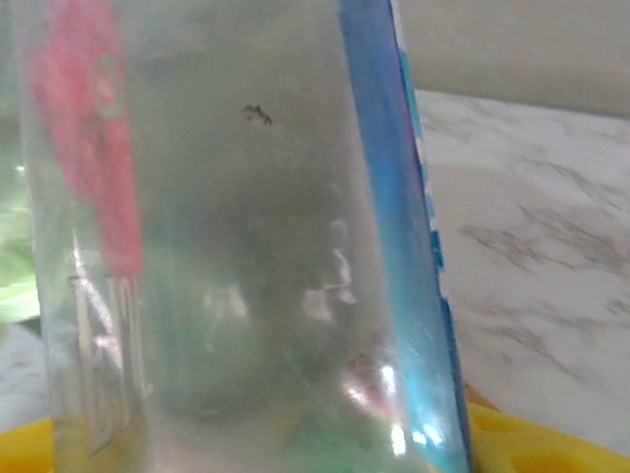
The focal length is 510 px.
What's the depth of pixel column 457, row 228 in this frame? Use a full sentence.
From where the picture was taken, pixel column 457, row 228 is about 428 mm away.
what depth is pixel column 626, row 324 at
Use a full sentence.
Measured from the camera, pixel column 626, row 324 is 357 mm away.
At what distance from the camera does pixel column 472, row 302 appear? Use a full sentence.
The camera is separated from pixel column 472, row 302 by 384 mm.
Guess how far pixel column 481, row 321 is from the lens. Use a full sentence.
Relative to the camera, pixel column 481, row 321 sits at a depth of 374 mm.
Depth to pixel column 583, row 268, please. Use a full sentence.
The camera is separated from pixel column 583, row 268 by 388 mm.
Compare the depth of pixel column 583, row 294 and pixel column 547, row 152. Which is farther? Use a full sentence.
Of pixel column 583, row 294 and pixel column 547, row 152, the more distant from the viewpoint is pixel column 547, row 152.
